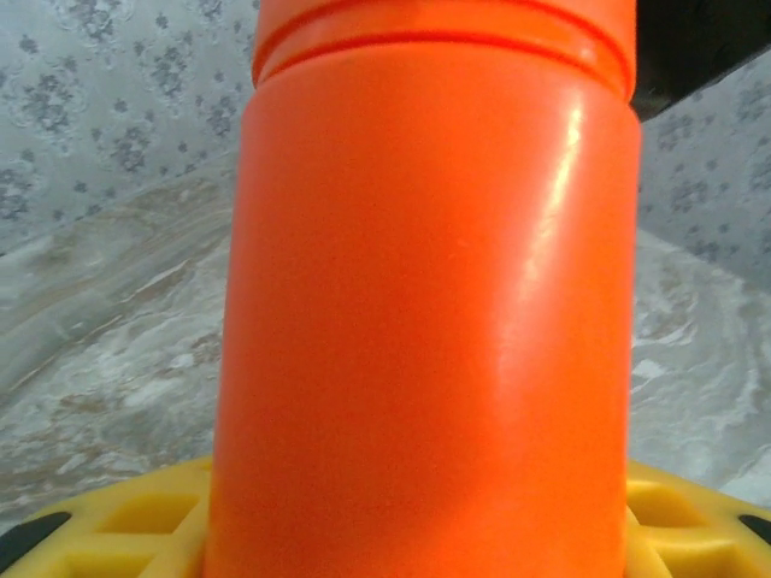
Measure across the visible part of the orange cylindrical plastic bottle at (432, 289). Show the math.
True size ≈ 5.0 cm
Edges: (229, 281), (631, 297)
Size in pixels = √((631 - 229)² + (297 - 281)²) = 402 px
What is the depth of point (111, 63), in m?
0.41
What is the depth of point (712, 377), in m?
0.44
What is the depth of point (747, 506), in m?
0.06
